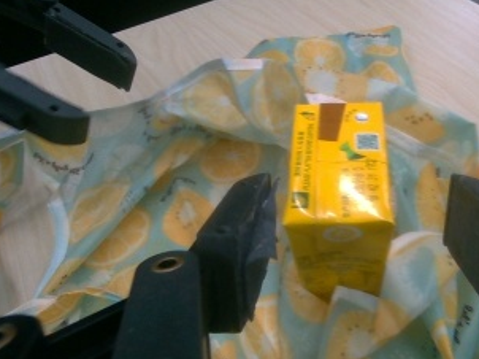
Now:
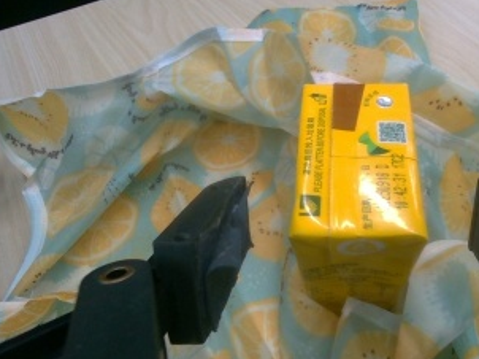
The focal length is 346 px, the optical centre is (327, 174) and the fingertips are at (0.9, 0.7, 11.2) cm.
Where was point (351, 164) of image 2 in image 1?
[333, 168]
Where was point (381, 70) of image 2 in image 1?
[363, 92]
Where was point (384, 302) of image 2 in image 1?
[368, 289]
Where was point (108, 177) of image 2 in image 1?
[124, 190]
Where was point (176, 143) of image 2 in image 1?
[185, 159]
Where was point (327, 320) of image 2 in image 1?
[319, 308]
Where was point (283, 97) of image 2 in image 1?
[280, 117]
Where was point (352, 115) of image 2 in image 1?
[335, 128]
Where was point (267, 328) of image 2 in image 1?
[267, 321]
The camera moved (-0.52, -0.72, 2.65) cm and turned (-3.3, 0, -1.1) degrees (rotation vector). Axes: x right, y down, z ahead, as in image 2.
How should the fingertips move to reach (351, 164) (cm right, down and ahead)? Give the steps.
In image 1: (333, 168)
Lens distortion: small
Corrected for the turn = (333, 168) rotated by (3.3, 0, 1.1) degrees = (333, 148)
Shift in x = 333 - 351 = -18 px
Pixels from centre = 333 - 327 = 6 px
Depth = (focal length * move right - pixels from centre * move ahead) / shift = (346 * (-0.52) - 6 * 2.65) / (-18) = (-179.92 - 15.9) / (-18) = -195.82 / (-18) = 10.9 cm
Right of the camera = (x - centre x) * depth / focal length = (351 - 327) * 10.9 / 346 = 0.8 cm
Down from the camera = (y - centre y) * depth / focal length = (164 - 174) * 10.9 / 346 = -0.3 cm
Offset = (right, down, depth) - fingertips = (0.8, -0.3, 10.9) - (0.9, 0.7, 11.2) = (-0.1, -1.0, -0.3) cm
Between the fingers? maybe
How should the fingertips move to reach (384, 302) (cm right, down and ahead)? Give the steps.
In image 1: (368, 289)
Lens distortion: small
Corrected for the turn = (368, 289) rotated by (3.3, 0, 1.1) degrees = (365, 268)
Shift in y = 268 - 302 = -34 px
Pixels from centre = 268 - 174 = 94 px
Depth = (focal length * move down - pixels from centre * move ahead) / shift = (346 * (-0.72) - 94 * 2.65) / (-34) = (-249.12 - 249.1) / (-34) = -498.22 / (-34) = 14.7 cm
Right of the camera = (x - centre x) * depth / focal length = (384 - 327) * 14.7 / 346 = 2.4 cm
Down from the camera = (y - centre y) * depth / focal length = (302 - 174) * 14.7 / 346 = 5.4 cm
Offset = (right, down, depth) - fingertips = (2.4, 5.4, 14.7) - (0.9, 0.7, 11.2) = (1.5, 4.7, 3.5) cm
Between the fingers? no
